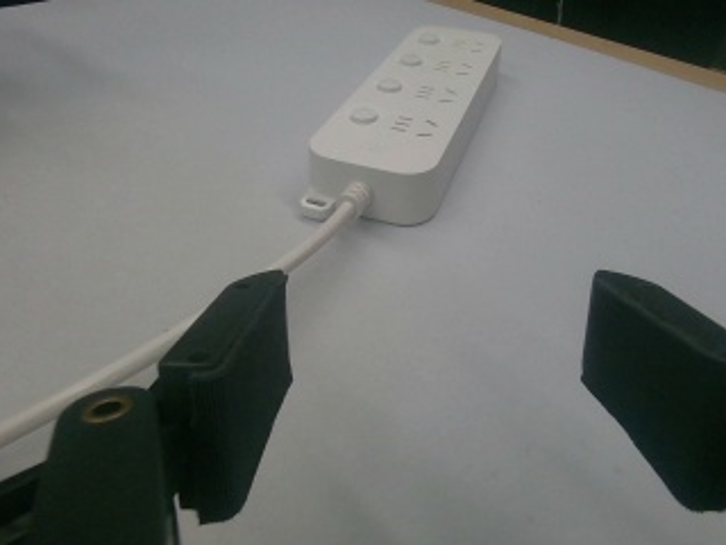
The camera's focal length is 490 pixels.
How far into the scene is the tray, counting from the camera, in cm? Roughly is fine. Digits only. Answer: Not in this picture.
Is the spot at pixel (674, 482) located more distant from the camera compared to the spot at pixel (443, 348)? Answer: Nope.
Tell me the distance from the camera to the white power strip. (Unit: cm) Roughly is fine. Digits only. Answer: 26
Distance from the spot at pixel (634, 76) to the spot at pixel (600, 484), in cm? Roughly is fine. Digits only. Answer: 35
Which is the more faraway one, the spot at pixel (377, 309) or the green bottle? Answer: No green bottle in view.
